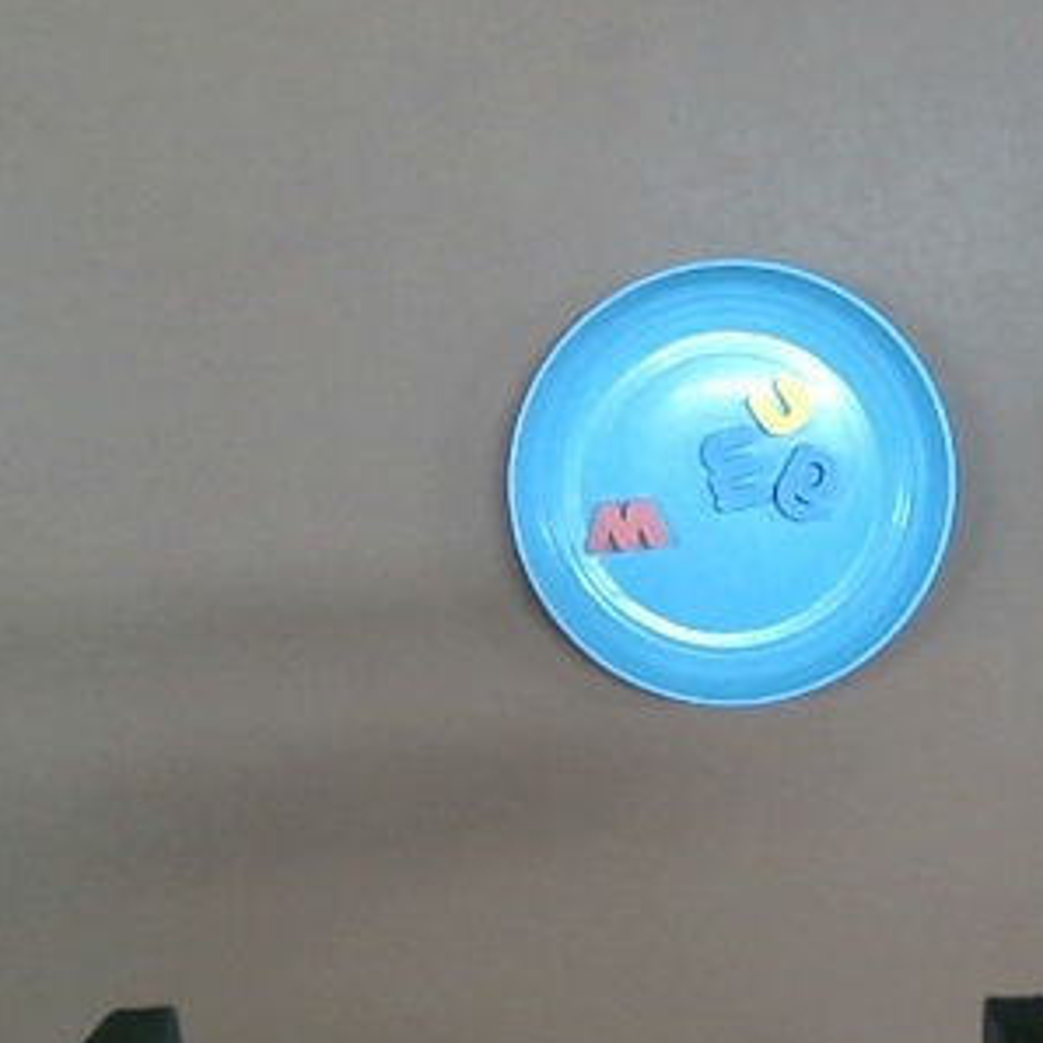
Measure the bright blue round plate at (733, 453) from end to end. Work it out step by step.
Physical size ≈ 19.7 cm
Opposite edges: (574, 641), (889, 327)
Apparent size = √((889 - 574)² + (641 - 327)²) = 445 px
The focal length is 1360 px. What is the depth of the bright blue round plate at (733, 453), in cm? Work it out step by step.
Depth = focal length × physical size / apparent size = 1360 × 19.7 / 445 = 60.2 cm
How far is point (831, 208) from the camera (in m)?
0.609
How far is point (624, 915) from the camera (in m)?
0.643
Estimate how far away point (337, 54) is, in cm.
60.1
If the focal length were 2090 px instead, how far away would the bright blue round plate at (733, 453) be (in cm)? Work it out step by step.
Depth = focal length × physical size / apparent size = 2090 × 19.7 / 445 = 92.5 cm
